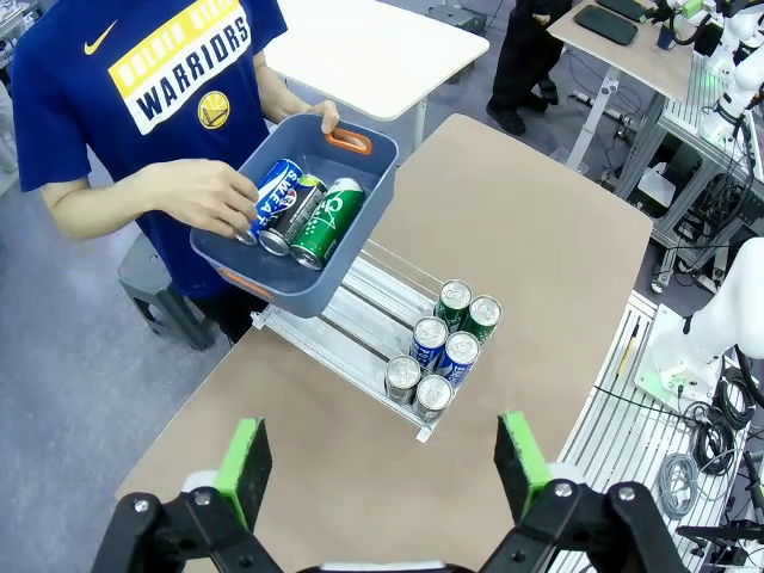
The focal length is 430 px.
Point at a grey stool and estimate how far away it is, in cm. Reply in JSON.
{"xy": [147, 283], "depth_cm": 134.6}
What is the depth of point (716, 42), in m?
1.48
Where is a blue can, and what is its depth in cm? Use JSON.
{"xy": [279, 182], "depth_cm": 58.0}
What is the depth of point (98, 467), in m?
1.40
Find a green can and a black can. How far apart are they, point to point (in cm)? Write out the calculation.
Green can: pixel (330, 221), depth ≈ 54.8 cm
Black can: pixel (299, 205), depth ≈ 56.5 cm
Gap in the image plane ≈ 5.1 cm
Depth gap = 56.5 - 54.8 = 1.7 cm
Straight-line distance = √(gap in the image plane² + depth gap²) = √(5.1² + 1.7²) = 5.4 cm
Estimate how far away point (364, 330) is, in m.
0.78
